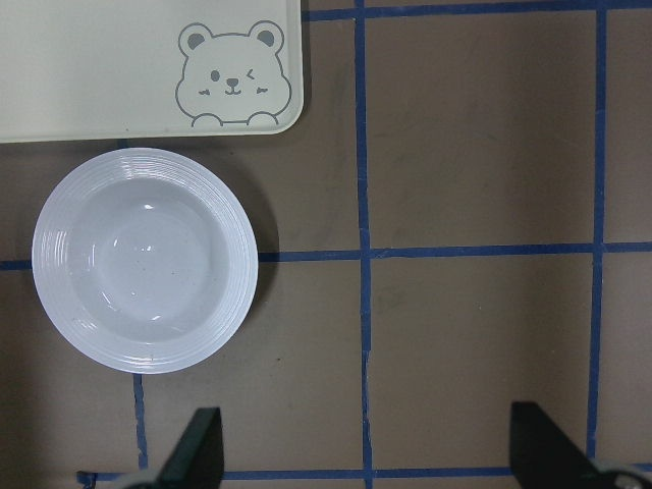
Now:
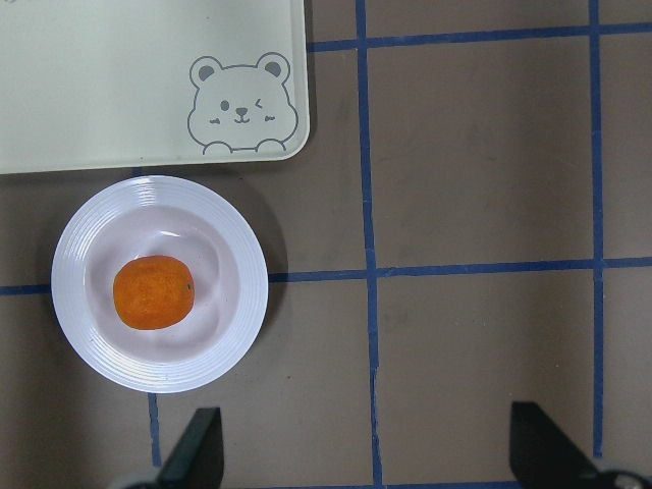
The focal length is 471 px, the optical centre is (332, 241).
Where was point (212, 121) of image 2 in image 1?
[201, 92]
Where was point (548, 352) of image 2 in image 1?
[544, 338]
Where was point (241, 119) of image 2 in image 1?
[232, 91]
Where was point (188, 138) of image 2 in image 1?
[177, 109]
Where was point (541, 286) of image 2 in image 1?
[539, 270]
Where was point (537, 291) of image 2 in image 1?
[534, 275]
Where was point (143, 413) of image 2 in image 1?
[127, 393]
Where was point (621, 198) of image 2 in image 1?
[624, 180]
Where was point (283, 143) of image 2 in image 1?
[276, 116]
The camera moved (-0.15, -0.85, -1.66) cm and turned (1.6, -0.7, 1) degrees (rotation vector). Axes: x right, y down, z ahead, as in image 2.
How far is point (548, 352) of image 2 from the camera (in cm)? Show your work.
Match in image 1: (544, 338)
Lens distortion: small
Corrected for the turn = (544, 338) rotated by (-1.6, 0.7, -1) degrees = (554, 349)
Shift in x = 554 - 548 = 6 px, too small to triangulate
Depth by eye ≈ 50.3 cm
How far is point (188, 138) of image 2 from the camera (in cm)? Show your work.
Match in image 1: (177, 109)
Lens distortion: small
Corrected for the turn = (177, 109) rotated by (-1.6, 0.7, -1) degrees = (182, 126)
Shift in y = 126 - 138 = -12 px
Pixels from centre = 126 - 241 = -115 px
Depth = (focal length × move down - pixels from centre × move ahead) / shift = (471 × (-0.85) - (-115) × (-1.66)) / (-12) = (-400.35 - 190.9) / (-12) = -591.25 / (-12) = 49.3 cm
